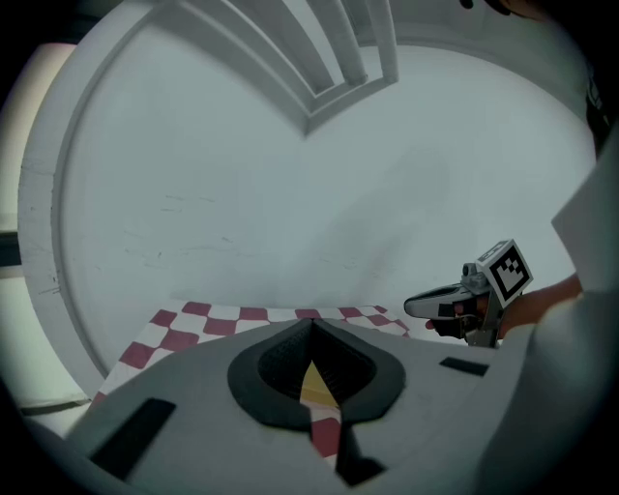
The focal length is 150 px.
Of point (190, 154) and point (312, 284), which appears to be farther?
point (312, 284)

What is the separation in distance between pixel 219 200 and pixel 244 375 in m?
0.564

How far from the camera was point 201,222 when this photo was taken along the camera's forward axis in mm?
427

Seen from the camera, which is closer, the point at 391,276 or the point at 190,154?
the point at 190,154

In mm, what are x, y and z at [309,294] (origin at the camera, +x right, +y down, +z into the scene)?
(-9, 275, 813)

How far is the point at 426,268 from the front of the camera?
1.757 feet

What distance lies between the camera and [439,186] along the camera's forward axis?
1.595ft

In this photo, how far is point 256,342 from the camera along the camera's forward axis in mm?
65

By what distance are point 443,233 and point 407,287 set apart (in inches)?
11.24

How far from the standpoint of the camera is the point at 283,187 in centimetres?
74.0

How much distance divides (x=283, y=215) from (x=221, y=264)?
42.2 centimetres

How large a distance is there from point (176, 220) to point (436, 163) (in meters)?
1.027

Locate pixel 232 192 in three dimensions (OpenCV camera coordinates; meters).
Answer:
(-0.300, -0.208, 0.504)

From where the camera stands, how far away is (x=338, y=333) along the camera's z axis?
0.080 m

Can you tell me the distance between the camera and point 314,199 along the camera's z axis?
0.768 meters

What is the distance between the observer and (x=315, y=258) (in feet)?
2.570

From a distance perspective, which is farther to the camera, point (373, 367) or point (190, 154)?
point (190, 154)

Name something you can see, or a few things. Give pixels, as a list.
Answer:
- container [315,383]
